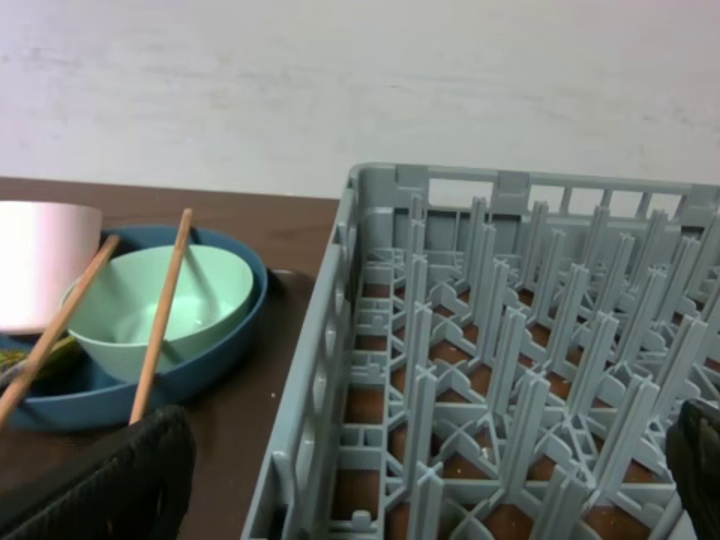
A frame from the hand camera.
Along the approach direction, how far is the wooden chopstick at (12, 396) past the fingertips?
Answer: Roughly 11.6 centimeters
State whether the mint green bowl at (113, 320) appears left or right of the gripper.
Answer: Left
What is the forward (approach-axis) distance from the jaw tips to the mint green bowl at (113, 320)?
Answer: Roughly 22.7 centimeters
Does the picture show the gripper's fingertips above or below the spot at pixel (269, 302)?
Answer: Below
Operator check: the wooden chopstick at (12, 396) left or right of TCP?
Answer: Left
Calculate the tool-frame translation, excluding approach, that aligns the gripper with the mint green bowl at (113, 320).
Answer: Left 22.5 centimeters; down 10.8 centimeters
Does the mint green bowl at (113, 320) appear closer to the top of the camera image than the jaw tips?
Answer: Yes
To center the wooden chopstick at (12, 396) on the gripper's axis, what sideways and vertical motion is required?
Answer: Left 20.3 centimeters; down 8.5 centimeters
